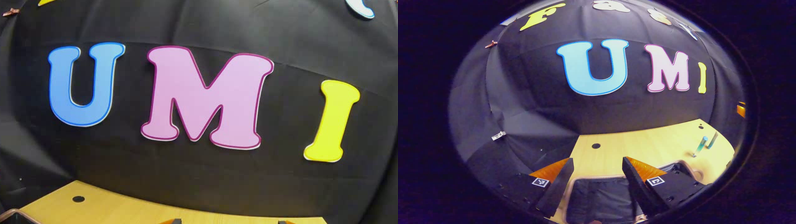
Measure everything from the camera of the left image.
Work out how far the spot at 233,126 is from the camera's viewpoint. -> Around 56.4cm.
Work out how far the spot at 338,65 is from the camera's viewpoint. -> Around 51.0cm.
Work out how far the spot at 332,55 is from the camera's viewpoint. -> Around 50.9cm.
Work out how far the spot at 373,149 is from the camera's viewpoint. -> Around 51.3cm.
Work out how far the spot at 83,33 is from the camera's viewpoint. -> Around 57.4cm.
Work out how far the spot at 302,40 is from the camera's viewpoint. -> Around 51.9cm.
